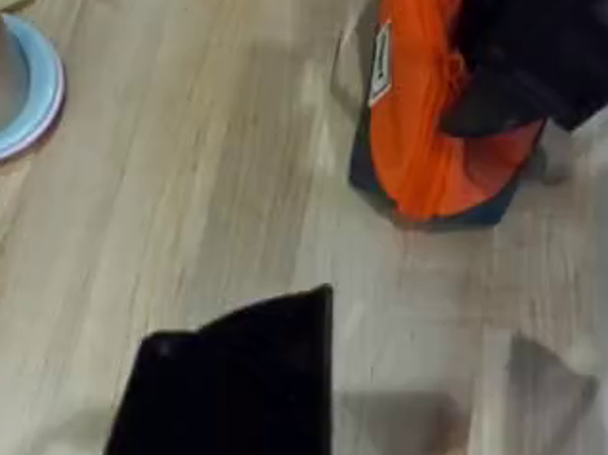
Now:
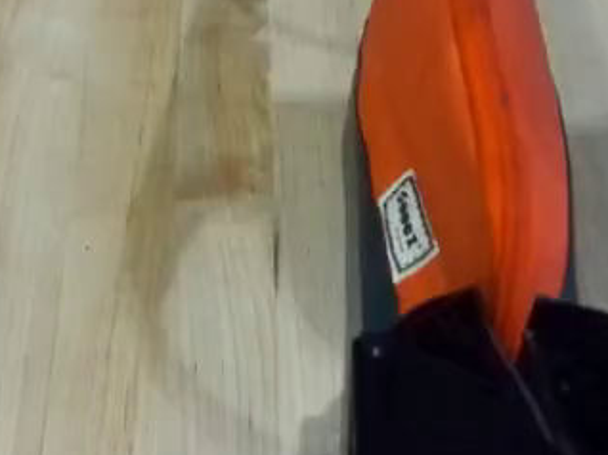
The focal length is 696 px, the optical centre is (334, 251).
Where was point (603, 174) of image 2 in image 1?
out of view
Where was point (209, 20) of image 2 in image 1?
out of view
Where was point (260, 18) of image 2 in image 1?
out of view
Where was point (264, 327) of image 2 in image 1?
[316, 100]
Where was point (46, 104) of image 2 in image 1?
out of view
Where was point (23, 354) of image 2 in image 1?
[125, 80]
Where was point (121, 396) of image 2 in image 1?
[195, 128]
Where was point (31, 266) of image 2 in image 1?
[140, 14]
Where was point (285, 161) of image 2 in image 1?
out of view
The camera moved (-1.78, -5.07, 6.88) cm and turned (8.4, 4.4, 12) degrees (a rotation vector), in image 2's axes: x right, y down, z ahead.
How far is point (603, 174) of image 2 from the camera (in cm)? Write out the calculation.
Same point in image 1: out of view, so can't triangulate
Depth by eye: about 33.3 cm
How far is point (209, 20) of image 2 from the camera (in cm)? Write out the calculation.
Same point in image 1: out of view, so can't triangulate
Depth by eye: about 36.5 cm
